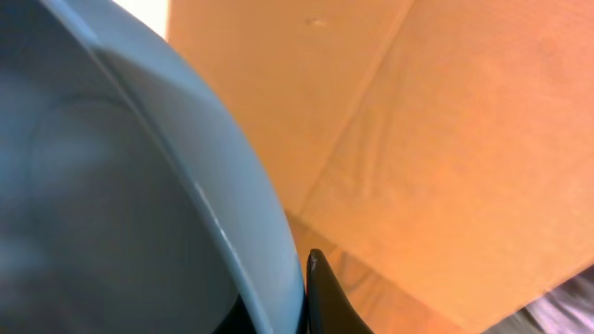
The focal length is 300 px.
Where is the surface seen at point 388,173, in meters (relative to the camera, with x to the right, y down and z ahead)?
(0.159, 0.014, 0.508)

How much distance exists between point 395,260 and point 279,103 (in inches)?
14.52

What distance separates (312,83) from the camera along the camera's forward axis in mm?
502

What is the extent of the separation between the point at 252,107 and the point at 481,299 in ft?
1.773

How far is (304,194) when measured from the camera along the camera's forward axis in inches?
23.90

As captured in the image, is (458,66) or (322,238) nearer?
(458,66)

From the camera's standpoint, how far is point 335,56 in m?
0.466

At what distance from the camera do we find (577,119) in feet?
1.197

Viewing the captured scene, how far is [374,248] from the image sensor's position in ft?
1.919

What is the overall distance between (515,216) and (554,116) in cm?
15.5

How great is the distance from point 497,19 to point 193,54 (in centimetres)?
49.9

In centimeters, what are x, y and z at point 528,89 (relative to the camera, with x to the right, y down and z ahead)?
(29.4, -9.6, 37.5)

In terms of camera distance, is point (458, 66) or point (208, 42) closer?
point (458, 66)

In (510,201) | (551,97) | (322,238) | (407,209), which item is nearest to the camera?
(551,97)

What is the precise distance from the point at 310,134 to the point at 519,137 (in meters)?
0.309

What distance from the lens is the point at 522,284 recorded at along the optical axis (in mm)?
485

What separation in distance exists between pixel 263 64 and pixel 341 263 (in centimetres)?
40.8

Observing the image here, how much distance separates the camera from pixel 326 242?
2.070 feet

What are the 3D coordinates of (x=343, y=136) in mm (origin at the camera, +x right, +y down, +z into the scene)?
(85, -49, 516)

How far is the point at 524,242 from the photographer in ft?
1.492

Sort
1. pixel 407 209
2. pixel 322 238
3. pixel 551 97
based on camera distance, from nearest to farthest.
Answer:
pixel 551 97 → pixel 407 209 → pixel 322 238

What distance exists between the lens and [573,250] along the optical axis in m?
0.429
